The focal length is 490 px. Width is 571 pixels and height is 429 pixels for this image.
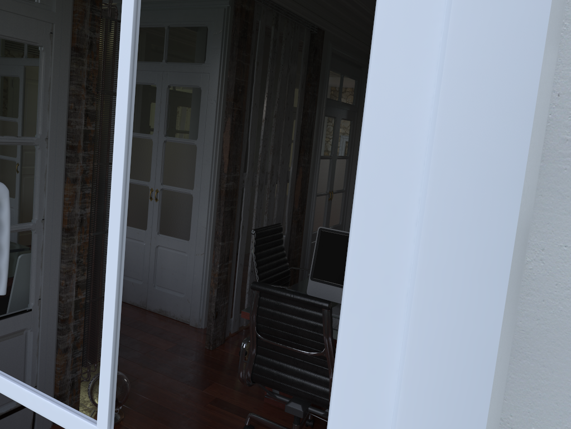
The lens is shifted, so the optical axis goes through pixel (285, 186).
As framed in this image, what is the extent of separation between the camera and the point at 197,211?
4240 millimetres

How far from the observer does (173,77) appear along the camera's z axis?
14.1 feet

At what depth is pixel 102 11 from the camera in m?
5.36

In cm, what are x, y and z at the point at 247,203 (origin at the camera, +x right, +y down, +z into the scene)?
(-32, 14, 413)

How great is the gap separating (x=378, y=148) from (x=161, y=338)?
4.03 meters

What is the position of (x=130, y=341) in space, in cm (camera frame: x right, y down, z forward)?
(-123, 122, 391)

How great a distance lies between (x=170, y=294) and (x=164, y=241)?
1.59 ft

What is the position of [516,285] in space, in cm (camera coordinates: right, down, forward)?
(14, 6, 30)

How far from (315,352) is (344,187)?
384 centimetres

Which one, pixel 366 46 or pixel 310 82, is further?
pixel 366 46

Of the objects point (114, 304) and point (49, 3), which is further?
point (49, 3)

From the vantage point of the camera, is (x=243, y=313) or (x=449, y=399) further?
(x=243, y=313)

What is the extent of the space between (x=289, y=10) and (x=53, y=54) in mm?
2251

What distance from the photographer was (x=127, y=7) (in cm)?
51

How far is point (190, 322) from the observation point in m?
4.32

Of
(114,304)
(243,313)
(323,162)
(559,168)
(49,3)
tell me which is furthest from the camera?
(323,162)

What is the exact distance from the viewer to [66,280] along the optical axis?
2.70 metres

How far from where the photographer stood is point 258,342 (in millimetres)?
2551

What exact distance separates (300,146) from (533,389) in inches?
176

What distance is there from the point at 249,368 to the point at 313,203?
2751 millimetres

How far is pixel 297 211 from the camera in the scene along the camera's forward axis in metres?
4.91

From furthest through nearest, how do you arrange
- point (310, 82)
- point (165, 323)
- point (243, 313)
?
point (310, 82) > point (165, 323) > point (243, 313)

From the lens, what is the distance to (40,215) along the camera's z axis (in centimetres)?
253
